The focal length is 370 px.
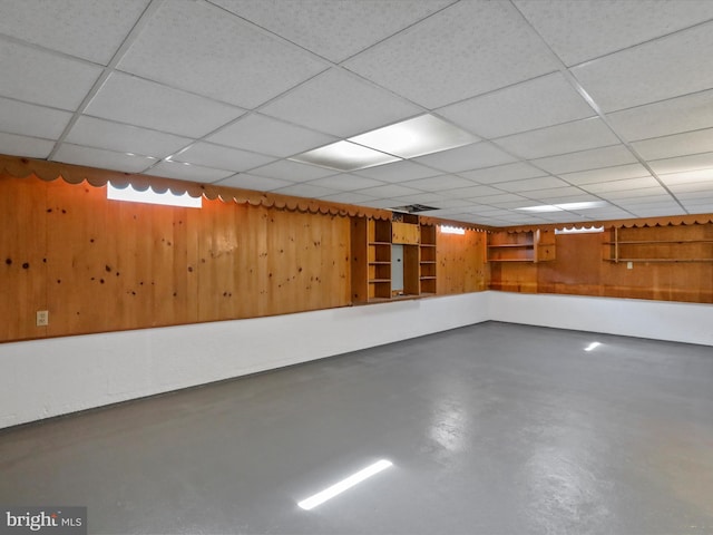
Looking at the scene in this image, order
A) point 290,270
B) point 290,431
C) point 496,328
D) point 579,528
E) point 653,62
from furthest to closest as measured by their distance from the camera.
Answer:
point 496,328 → point 290,270 → point 290,431 → point 579,528 → point 653,62

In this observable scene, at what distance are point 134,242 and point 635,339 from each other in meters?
7.82

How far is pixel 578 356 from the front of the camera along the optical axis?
5.31 m

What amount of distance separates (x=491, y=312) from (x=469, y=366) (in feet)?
13.3

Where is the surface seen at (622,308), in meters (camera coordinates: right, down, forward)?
(4.92, 0.75, 6.83)

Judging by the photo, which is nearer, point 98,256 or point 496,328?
point 98,256

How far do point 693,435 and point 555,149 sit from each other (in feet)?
8.06

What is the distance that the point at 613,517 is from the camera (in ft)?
6.28

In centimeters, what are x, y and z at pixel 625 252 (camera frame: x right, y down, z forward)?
(523, -29, 716)

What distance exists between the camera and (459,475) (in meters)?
2.30

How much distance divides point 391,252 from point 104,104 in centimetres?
449

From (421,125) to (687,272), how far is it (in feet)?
23.3

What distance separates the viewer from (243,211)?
14.3 ft

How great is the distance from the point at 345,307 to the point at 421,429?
2.70 metres

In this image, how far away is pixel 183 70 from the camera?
1.55 metres

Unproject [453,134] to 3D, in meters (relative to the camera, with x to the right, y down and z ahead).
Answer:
(0.62, -0.85, 2.35)

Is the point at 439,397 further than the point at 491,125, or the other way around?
the point at 439,397

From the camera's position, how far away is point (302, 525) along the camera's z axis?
6.12 ft

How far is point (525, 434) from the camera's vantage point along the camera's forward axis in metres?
2.86

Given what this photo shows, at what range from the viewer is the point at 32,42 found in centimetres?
134

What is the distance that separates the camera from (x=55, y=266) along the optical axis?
10.5ft

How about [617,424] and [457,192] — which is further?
[457,192]

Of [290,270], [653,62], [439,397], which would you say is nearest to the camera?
[653,62]
